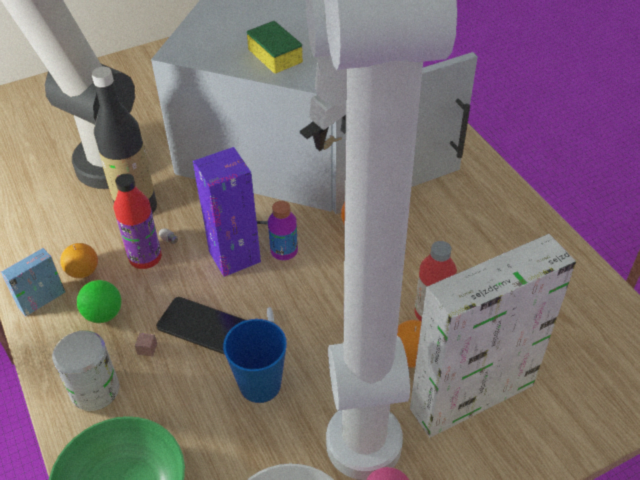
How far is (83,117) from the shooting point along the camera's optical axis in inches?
54.93

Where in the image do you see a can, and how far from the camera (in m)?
(86, 370), 1.116 m

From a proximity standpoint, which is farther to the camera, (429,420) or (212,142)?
(212,142)

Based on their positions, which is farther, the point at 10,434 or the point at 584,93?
the point at 584,93

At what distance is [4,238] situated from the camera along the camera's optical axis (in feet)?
4.69

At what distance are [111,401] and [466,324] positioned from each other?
558mm

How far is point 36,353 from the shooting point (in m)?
1.26

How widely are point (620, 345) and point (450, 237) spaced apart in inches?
13.23

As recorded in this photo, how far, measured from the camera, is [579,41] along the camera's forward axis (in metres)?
3.25

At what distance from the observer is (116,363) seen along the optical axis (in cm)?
125.0

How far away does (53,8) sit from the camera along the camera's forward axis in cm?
122.1

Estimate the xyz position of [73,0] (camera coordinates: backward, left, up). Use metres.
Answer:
(-1.683, 0.519, 0.505)

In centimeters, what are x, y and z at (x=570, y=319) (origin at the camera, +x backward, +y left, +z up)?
(-129.5, -40.6, -12.9)

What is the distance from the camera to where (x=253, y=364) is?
122.8 cm

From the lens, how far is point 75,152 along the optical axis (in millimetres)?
1531

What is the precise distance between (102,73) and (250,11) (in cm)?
32.2

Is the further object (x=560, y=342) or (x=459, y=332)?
(x=560, y=342)

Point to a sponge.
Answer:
(275, 46)

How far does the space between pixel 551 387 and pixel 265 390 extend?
0.43 metres
